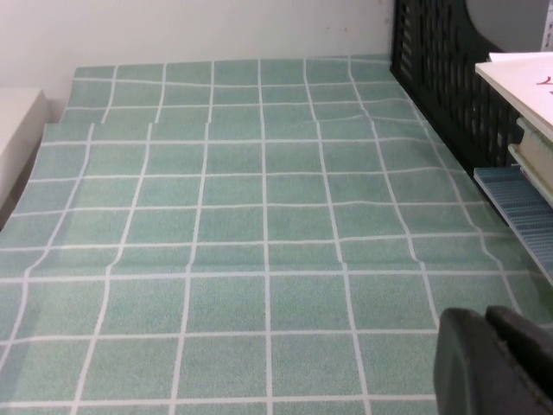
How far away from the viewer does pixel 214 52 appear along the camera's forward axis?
552mm

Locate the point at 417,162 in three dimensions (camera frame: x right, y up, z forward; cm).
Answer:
(11.1, 4.0, 42.2)

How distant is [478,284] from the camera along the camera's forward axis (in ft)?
1.05

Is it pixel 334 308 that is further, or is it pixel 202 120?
pixel 202 120

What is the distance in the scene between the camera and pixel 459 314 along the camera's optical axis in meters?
0.11

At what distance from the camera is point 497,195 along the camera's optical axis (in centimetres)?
30.0

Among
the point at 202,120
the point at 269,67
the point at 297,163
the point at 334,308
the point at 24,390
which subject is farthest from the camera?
the point at 269,67

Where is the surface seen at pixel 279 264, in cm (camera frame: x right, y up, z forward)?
(0.0, -3.3, 33.7)

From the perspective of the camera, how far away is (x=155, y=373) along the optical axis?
27.8cm

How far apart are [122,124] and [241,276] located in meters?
0.21

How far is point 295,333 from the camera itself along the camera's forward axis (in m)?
0.29

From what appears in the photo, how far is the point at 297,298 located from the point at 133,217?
5.38 inches

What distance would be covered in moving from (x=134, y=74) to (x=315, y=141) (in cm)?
21.4

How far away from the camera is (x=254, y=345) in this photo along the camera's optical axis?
29.0 cm

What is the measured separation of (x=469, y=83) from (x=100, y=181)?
0.941 ft

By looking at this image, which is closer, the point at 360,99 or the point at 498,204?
the point at 498,204

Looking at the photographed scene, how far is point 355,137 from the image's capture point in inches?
17.65
